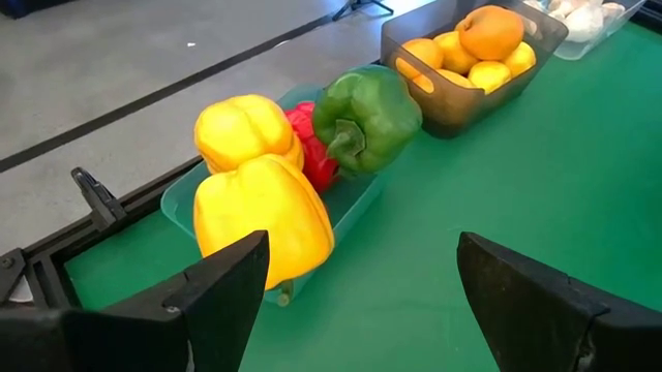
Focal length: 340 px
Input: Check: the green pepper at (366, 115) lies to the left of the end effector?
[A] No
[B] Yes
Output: [A]
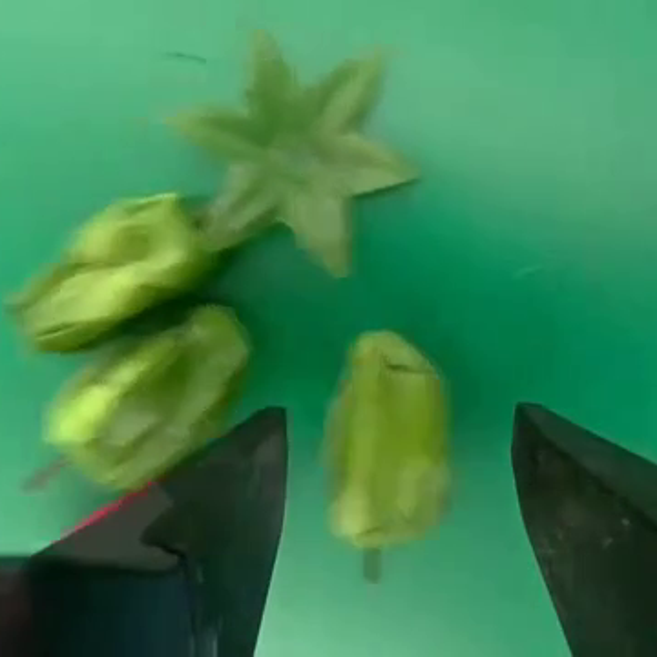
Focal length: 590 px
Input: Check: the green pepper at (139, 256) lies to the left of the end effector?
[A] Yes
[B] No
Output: [A]
